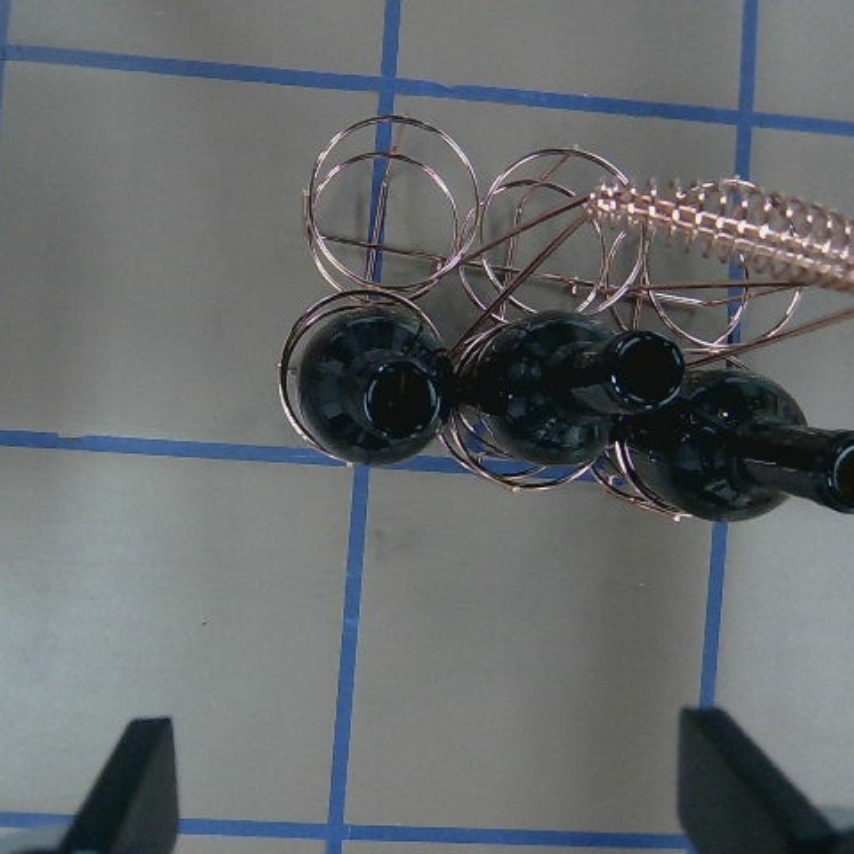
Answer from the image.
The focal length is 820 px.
Which direction in the image, down or up, should the coil handle located at (755,233) be moved toward the bottles located at (568,381)?
down

From the camera's view, does the bottles located at (568,381) sit to the right or to the left of the coil handle located at (755,233)?
left

Toward the coil handle located at (755,233): does the bottles located at (568,381) go closer to the camera or farther from the camera?
closer

